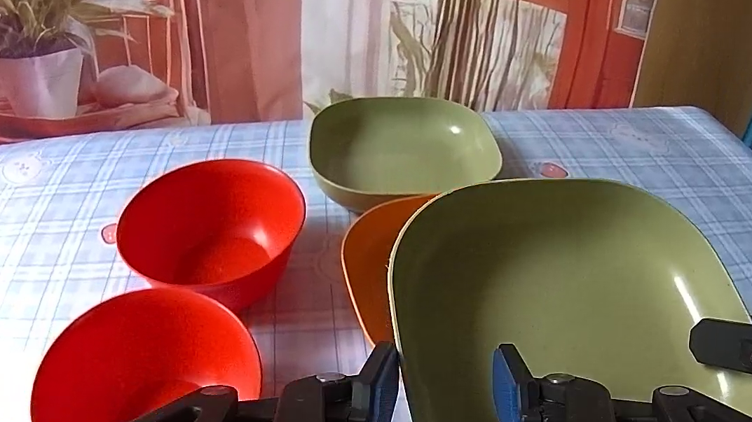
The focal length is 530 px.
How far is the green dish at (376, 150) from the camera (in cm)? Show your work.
Real span ≈ 13.7 cm
Edges: (312, 165), (486, 125)
Apparent span = sqrt((486 - 312)^2 + (165 - 125)^2) = 179 px
Distance = focal length * real span / apparent span = 530 * 13.7 / 179 = 40.6 cm
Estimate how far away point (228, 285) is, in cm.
23.6
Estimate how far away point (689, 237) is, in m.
0.22
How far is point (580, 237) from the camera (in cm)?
22.6
